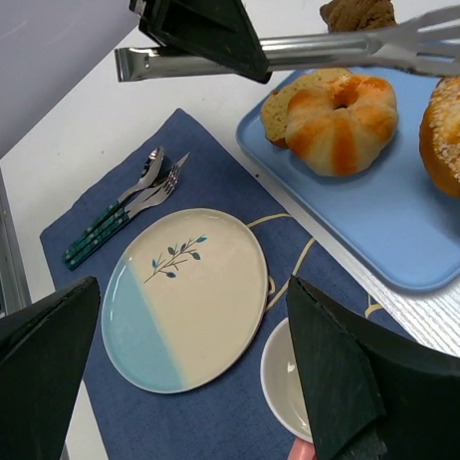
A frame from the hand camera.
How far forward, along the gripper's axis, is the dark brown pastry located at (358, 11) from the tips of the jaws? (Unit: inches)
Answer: About 14.7 in
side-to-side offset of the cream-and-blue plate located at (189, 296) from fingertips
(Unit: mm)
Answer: Left: 16 mm
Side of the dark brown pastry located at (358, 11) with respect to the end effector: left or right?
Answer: Right
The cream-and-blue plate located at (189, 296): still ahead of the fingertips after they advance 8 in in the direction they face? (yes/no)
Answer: No
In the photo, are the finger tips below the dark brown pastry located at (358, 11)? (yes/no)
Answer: Yes
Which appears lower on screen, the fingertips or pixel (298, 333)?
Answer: Pixel (298, 333)
